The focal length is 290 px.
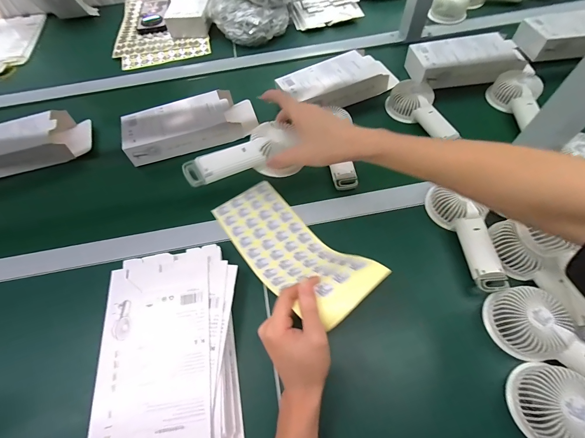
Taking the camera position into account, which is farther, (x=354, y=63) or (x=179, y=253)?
(x=354, y=63)

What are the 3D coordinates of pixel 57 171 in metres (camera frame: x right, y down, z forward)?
(-0.473, -0.095, 0.590)

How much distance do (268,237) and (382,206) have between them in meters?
0.205

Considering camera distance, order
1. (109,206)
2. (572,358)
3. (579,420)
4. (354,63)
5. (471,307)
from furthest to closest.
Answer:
(109,206), (354,63), (471,307), (572,358), (579,420)

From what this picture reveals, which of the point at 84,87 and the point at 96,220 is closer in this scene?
the point at 84,87

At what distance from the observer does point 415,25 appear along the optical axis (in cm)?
67.0

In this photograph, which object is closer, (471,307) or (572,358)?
(572,358)

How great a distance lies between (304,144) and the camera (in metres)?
0.370

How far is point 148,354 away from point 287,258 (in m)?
0.219

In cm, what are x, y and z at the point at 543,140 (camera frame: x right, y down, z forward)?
(36.2, -11.3, 42.2)

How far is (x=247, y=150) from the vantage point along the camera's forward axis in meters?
0.412

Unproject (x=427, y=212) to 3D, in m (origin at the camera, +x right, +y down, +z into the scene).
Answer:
(0.219, -0.011, 0.474)

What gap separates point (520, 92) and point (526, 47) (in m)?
0.197

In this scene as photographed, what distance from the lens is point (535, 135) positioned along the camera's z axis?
1.388 ft

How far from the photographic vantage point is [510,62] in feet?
1.933

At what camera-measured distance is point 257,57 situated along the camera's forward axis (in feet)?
2.320

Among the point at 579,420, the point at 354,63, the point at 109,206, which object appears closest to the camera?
the point at 579,420

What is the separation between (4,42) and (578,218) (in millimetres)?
1217

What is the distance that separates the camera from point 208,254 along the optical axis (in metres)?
0.431

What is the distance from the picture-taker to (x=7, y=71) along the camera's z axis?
70.8cm

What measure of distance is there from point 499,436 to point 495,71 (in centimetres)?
63.7

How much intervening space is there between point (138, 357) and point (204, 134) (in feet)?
1.229

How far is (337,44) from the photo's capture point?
0.705 m
